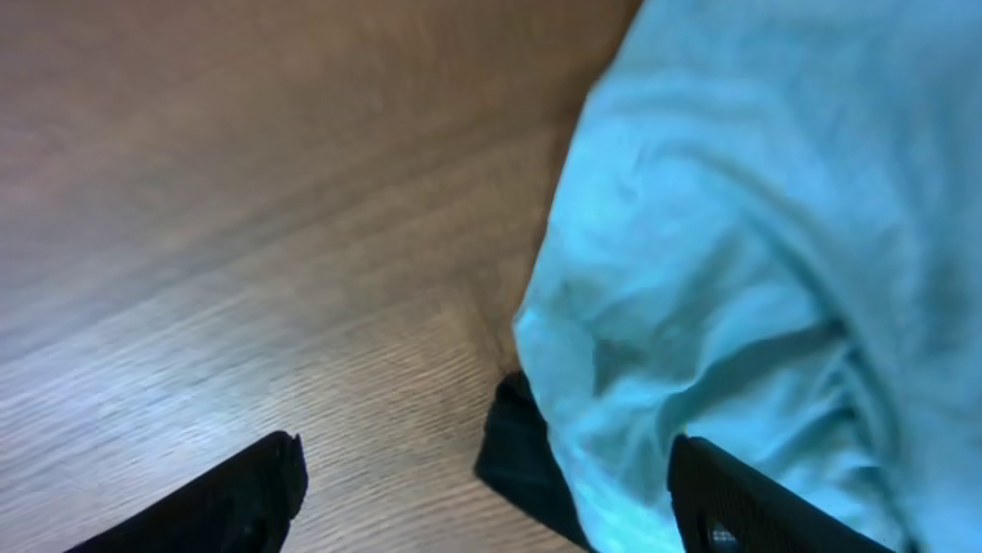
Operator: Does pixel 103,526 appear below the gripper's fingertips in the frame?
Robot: yes
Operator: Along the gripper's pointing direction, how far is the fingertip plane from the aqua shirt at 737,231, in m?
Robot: 0.100 metres
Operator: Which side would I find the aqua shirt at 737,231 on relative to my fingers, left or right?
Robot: right
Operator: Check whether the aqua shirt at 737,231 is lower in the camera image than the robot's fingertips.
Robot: no
